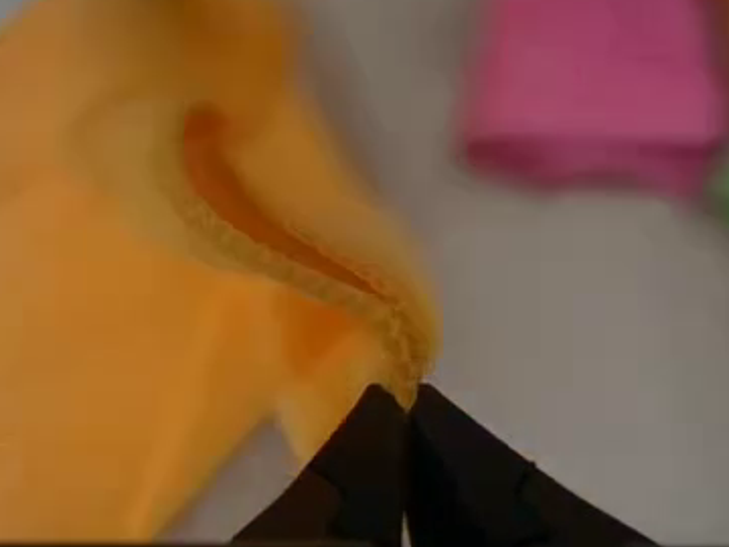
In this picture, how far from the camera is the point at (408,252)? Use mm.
231 millimeters.
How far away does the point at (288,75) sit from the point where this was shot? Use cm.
25.0 centimeters.
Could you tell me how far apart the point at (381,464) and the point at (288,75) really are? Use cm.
20.3 centimeters.
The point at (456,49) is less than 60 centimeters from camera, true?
Yes.
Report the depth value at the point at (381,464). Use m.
0.074 meters.
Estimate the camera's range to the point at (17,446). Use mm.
209 millimeters.
